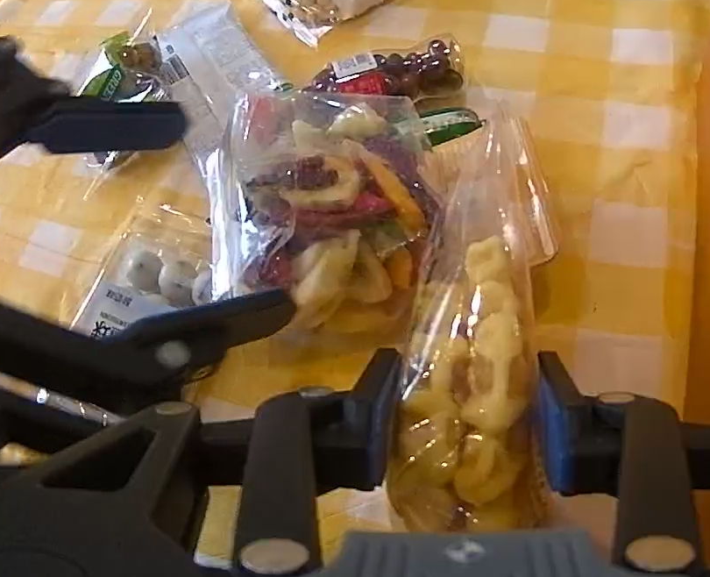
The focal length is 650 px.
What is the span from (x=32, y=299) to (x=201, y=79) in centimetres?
13.6

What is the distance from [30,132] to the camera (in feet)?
0.59

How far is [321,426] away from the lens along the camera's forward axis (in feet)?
0.33

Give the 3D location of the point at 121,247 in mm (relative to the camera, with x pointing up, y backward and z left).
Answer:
(16, -285, 106)

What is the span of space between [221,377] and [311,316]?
0.05m

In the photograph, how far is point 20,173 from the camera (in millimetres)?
325

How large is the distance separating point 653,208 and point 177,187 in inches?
8.25

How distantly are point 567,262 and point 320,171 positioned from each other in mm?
102

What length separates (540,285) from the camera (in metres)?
0.24

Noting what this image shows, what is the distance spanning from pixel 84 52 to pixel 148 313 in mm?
215

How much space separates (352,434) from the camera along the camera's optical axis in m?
0.10

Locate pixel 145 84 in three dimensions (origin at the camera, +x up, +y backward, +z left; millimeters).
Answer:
(92, -288, 101)

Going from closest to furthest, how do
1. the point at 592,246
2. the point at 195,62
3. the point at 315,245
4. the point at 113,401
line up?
the point at 113,401
the point at 315,245
the point at 592,246
the point at 195,62

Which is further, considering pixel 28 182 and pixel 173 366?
pixel 28 182

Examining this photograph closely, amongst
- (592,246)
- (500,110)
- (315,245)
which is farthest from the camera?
(500,110)

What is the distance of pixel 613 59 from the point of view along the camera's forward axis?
0.940 feet

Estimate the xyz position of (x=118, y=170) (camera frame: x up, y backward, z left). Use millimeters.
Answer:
(55, -310, 119)

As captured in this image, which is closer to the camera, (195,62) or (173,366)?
(173,366)

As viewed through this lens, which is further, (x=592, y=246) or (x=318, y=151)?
(x=592, y=246)

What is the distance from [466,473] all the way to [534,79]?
0.745 ft

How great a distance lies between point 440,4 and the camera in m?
0.33

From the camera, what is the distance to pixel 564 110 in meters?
0.28

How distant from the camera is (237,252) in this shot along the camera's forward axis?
0.21m
